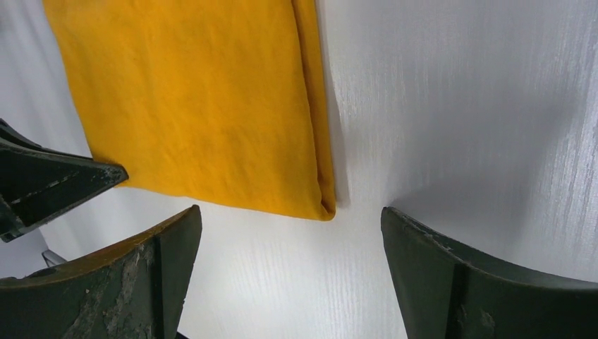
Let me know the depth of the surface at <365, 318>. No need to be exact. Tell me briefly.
Close to 0.18 meters.
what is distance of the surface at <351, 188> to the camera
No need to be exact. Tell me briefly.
Close to 0.16 meters.
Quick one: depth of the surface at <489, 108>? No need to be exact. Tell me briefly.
About 0.11 meters.
